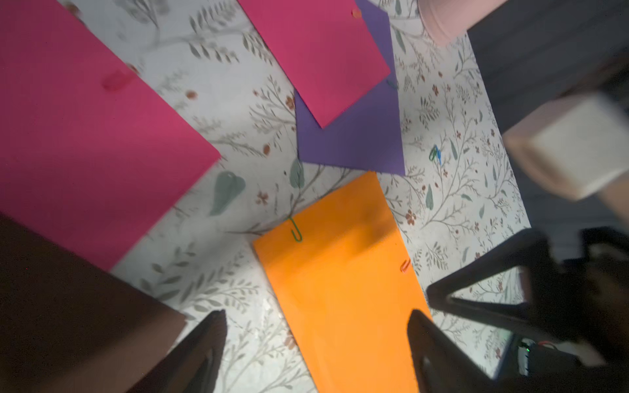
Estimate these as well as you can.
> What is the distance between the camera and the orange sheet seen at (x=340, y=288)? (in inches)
Around 7.7 inches.
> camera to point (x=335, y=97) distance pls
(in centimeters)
Maybe 22.5 centimeters.
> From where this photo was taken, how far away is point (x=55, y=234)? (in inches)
It's about 4.4 inches away.
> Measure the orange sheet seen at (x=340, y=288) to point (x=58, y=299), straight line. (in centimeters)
Close to 17.5 centimeters.
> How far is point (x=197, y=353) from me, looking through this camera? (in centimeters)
7.4 centimeters.
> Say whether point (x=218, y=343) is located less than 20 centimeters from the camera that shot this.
Yes
